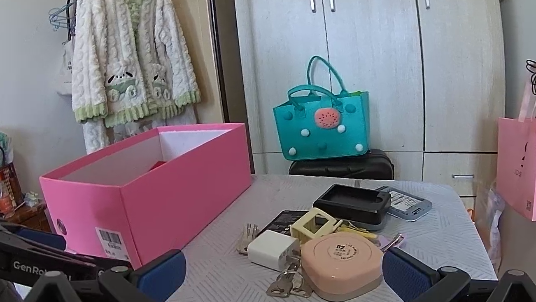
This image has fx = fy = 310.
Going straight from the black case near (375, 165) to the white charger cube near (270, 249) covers 0.75 metres.
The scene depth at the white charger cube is 0.31 metres.
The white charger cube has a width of 0.05 metres.
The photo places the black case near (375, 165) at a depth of 0.98 metres.
